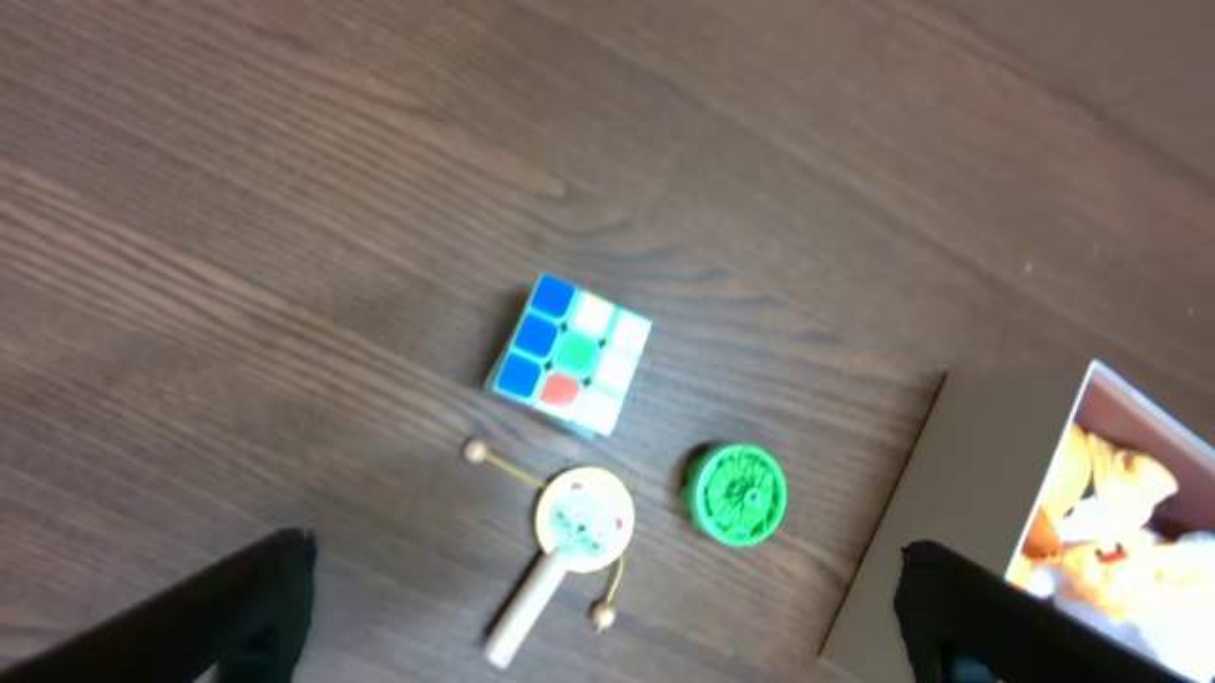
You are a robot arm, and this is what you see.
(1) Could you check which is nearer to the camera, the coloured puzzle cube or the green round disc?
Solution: the coloured puzzle cube
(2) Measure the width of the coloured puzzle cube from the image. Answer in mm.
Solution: 56 mm
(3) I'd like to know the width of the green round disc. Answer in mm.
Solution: 55 mm
